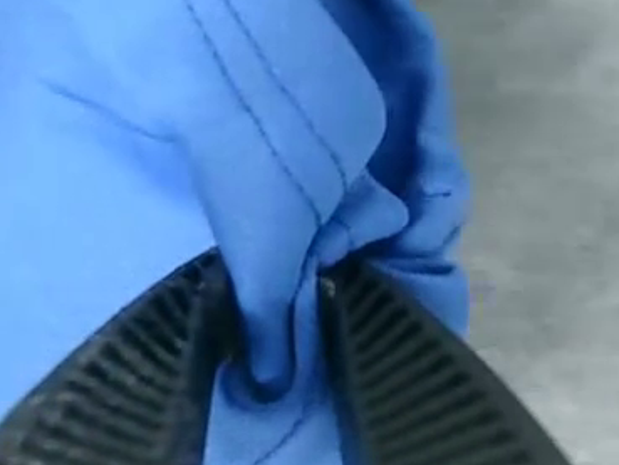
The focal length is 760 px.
[INFO] nearest pick (point (525, 173), point (378, 54)): Point (378, 54).
[INFO] nearest pick (point (614, 397), point (423, 415)): Point (423, 415).
[INFO] measured depth of point (473, 133): 0.170 meters.
[INFO] sensor-to-point (584, 185) distance: 0.171 meters.
[INFO] measured depth of point (551, 380): 0.189 meters.
